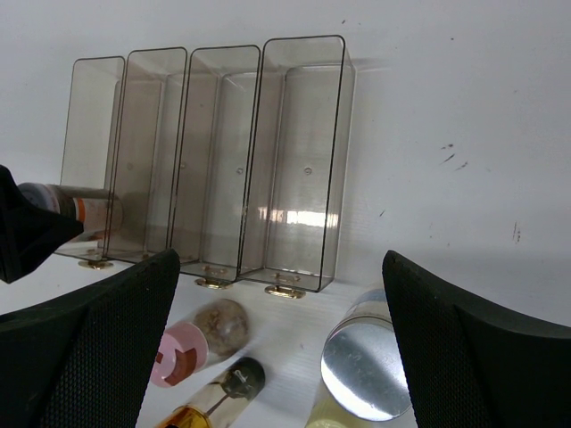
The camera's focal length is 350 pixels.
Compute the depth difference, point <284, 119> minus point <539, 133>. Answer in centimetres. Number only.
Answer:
7.6
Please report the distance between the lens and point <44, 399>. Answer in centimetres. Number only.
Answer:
7.1
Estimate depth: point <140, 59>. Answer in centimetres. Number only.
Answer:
38.5
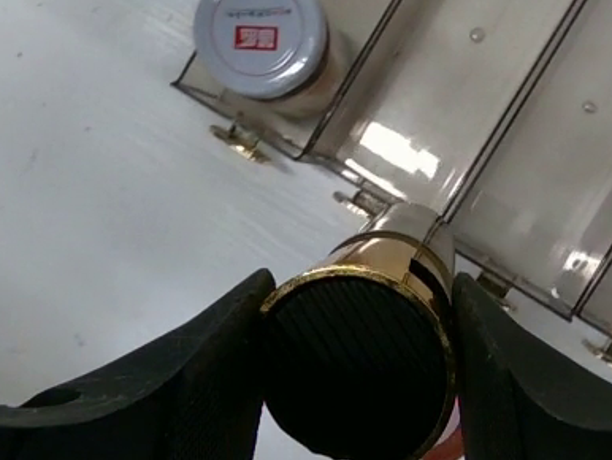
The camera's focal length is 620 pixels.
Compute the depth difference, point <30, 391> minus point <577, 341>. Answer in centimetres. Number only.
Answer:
7.5
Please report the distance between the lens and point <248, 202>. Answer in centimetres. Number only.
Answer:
39.4
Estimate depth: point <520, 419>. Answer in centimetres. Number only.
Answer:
6.8
